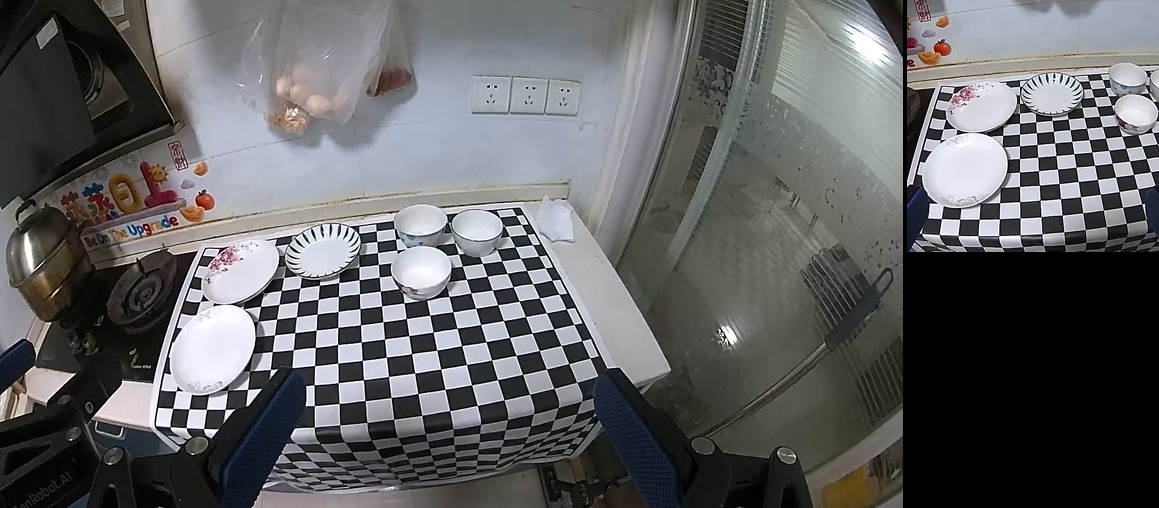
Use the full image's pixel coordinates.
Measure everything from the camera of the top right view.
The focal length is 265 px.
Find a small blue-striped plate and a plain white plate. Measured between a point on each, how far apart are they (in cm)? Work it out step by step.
Small blue-striped plate: at (1052, 93), depth ≈ 77.5 cm
Plain white plate: at (965, 170), depth ≈ 60.1 cm
Offset in the image plane ≈ 28.6 cm
Depth offset = 77.5 - 60.1 = 17.4 cm
Total distance = sqrt(offset in the image plane^2 + depth offset^2) = sqrt(28.6^2 + 17.4^2) = 33.5 cm
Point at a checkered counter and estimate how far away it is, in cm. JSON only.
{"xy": [1078, 183], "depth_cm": 55.9}
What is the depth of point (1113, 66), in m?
0.739
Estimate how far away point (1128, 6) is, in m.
0.713
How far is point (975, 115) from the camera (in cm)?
73.3
